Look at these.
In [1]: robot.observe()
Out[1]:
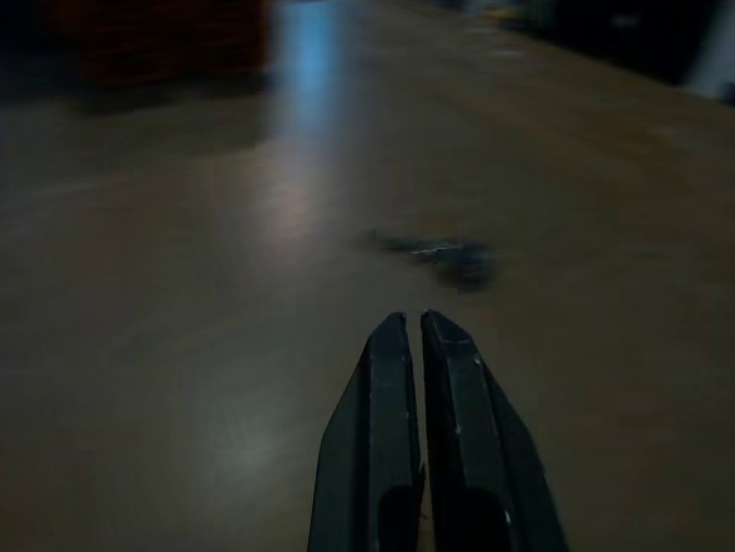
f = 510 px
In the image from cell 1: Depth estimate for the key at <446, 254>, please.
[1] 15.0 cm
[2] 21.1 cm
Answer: [2]
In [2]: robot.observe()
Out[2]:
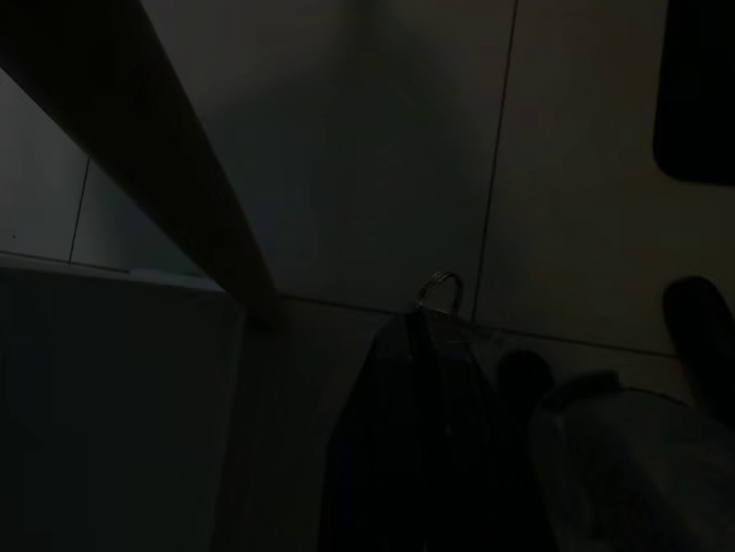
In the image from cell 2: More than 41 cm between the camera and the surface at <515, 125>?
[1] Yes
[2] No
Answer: [1]
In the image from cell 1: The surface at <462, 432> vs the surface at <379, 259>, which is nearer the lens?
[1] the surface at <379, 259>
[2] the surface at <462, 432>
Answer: [2]
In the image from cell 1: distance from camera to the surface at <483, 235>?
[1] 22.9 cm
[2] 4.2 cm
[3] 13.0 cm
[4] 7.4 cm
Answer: [1]
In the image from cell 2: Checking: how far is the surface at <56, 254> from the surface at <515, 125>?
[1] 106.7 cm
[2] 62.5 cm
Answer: [2]
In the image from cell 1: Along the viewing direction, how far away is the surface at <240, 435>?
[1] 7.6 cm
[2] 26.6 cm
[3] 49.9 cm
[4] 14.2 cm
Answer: [4]
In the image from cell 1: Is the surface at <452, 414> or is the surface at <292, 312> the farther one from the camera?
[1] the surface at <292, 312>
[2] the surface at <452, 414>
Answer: [1]
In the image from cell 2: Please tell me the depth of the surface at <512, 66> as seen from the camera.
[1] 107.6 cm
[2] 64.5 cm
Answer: [2]
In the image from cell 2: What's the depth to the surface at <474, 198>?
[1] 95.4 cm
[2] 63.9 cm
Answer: [2]
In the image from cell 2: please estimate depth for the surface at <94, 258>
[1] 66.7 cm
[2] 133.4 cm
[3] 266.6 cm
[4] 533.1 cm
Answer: [1]
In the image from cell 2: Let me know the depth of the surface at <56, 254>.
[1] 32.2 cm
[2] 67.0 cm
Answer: [2]
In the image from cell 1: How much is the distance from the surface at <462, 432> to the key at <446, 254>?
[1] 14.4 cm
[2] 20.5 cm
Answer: [1]
